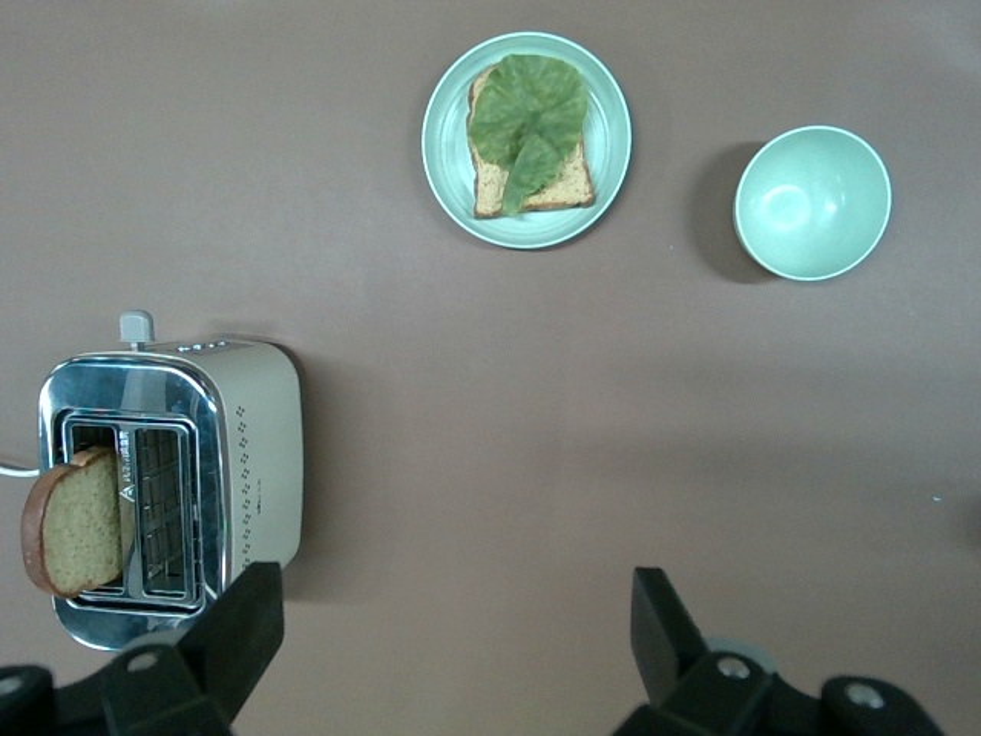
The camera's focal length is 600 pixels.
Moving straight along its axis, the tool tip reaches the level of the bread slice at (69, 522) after 0.265 m.
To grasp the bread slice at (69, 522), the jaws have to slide left.
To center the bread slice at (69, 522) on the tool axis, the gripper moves 0.305 m left and 0.070 m down.
